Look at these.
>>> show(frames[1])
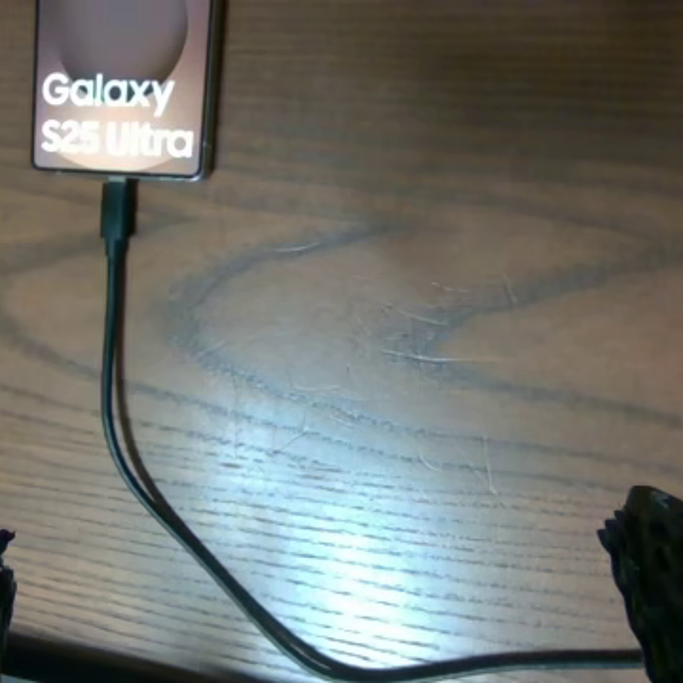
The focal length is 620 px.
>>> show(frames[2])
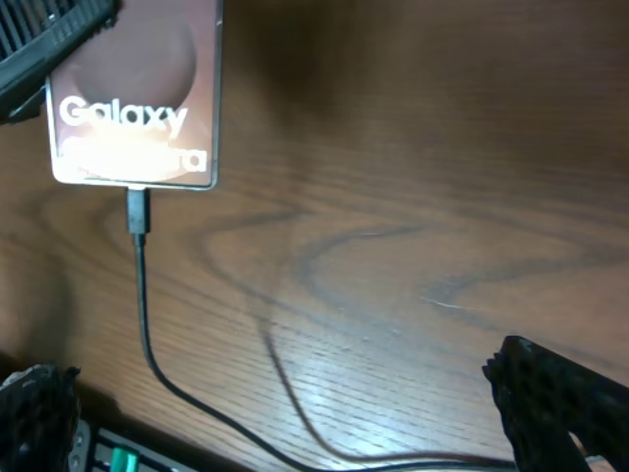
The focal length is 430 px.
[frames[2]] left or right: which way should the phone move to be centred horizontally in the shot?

Right

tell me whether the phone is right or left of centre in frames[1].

Left

